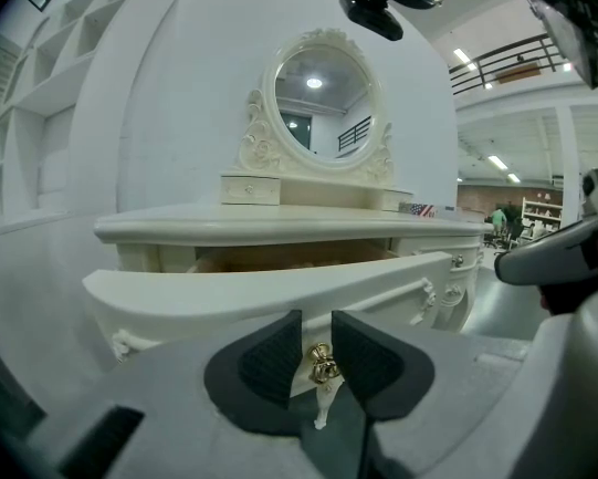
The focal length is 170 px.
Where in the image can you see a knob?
column 318, row 363
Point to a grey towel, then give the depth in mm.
I don't see any grey towel in this image.
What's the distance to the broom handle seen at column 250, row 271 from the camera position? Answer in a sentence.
I can't spot any broom handle.
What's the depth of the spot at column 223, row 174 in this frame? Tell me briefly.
434mm or so.
